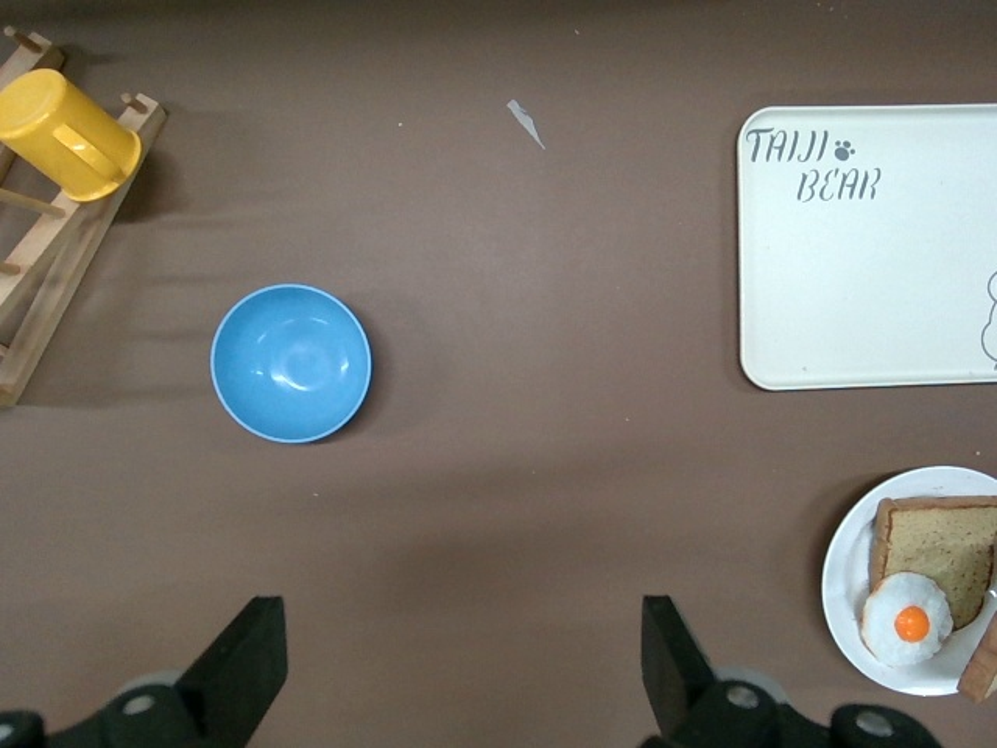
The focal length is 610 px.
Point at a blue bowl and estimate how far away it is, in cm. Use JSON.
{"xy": [292, 363], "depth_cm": 54.6}
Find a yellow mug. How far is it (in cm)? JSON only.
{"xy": [67, 131], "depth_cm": 44.1}
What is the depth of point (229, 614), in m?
0.565
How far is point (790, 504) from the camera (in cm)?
58.3
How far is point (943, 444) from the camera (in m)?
0.586
